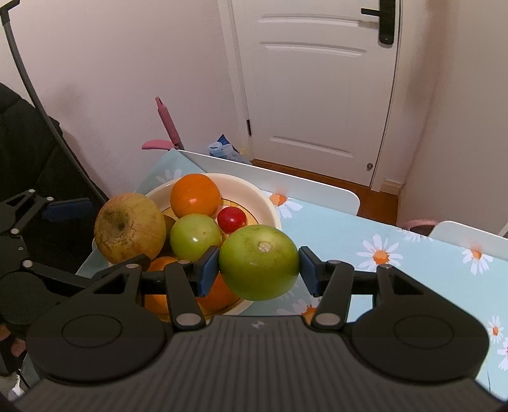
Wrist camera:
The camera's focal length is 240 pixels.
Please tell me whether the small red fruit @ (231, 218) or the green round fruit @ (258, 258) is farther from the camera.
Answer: the small red fruit
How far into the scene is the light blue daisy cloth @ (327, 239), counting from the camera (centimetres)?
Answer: 25.9 cm
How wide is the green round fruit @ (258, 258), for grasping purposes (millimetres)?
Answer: 44 mm
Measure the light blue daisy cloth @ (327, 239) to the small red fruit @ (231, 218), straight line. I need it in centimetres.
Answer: 11.0 cm
